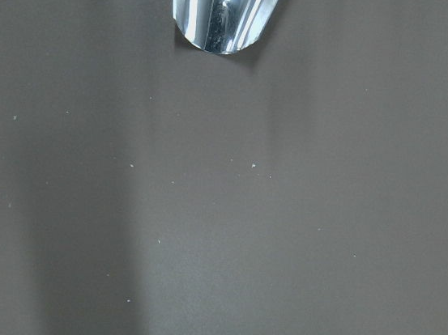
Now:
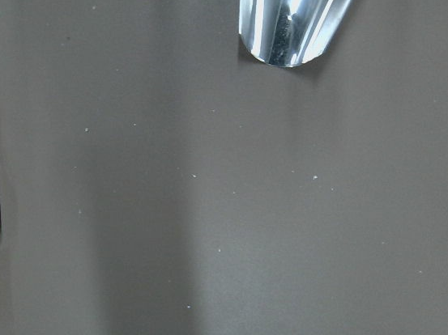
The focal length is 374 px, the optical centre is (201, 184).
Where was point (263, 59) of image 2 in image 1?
[199, 45]
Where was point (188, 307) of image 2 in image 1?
[128, 300]
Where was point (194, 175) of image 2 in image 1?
[131, 165]
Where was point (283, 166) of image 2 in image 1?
[221, 154]
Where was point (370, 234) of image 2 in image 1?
[307, 221]
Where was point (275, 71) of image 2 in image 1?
[212, 58]
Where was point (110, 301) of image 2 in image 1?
[45, 298]
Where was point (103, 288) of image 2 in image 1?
[37, 285]
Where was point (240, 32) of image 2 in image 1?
[174, 17]
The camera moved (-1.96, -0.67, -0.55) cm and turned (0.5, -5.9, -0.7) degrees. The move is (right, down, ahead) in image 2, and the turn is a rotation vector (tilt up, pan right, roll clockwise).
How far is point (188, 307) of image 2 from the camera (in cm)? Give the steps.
In image 1: (128, 300)
Lens distortion: small
Corrected for the turn = (128, 300) rotated by (-0.5, 5.9, 0.7) degrees = (166, 301)
Parallax in x = 166 − 188 = -22 px
Pixels from centre = 166 − 201 = -35 px
Depth = (focal length × move right − pixels from centre × move ahead) / parallax = (374 × (-1.96) − (-35) × (-0.55)) / (-22) = (-733.04 − 19.25) / (-22) = -752.29 / (-22) = 34.2 cm
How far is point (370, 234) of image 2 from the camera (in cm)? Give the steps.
In image 1: (307, 221)
Lens distortion: small
Corrected for the turn = (307, 221) rotated by (-0.5, 5.9, 0.7) degrees = (350, 227)
Parallax in x = 350 − 370 = -20 px
Pixels from centre = 350 − 201 = 149 px
Depth = (focal length × move right − pixels from centre × move ahead) / parallax = (374 × (-1.96) − 149 × (-0.55)) / (-20) = (-733.04 − (-81.95)) / (-20) = -651.09 / (-20) = 32.6 cm
